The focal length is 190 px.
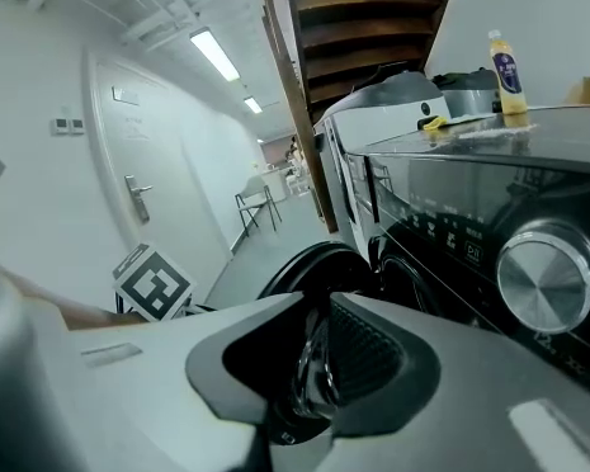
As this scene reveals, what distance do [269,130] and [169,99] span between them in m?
2.498

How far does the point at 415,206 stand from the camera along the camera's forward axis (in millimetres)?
184

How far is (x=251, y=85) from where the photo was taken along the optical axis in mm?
2897

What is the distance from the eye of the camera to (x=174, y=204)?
154.2 centimetres

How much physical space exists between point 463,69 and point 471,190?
5.420 ft

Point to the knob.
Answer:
(548,279)

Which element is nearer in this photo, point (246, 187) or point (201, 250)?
point (201, 250)

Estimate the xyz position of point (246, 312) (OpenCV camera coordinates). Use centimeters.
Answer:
(-2.3, 3.7, 9.2)

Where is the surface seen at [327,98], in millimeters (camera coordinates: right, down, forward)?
(258, -1167, 1358)

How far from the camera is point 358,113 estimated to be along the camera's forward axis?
0.581m

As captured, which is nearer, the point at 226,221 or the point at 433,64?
the point at 433,64

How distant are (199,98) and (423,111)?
2.961m

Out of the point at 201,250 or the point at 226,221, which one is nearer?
the point at 201,250

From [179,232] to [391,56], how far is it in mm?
2294

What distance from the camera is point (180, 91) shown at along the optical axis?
5.864 feet

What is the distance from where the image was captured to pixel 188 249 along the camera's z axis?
5.231 ft

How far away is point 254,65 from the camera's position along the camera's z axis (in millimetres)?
2235

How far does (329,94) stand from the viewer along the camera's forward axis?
52.70 inches
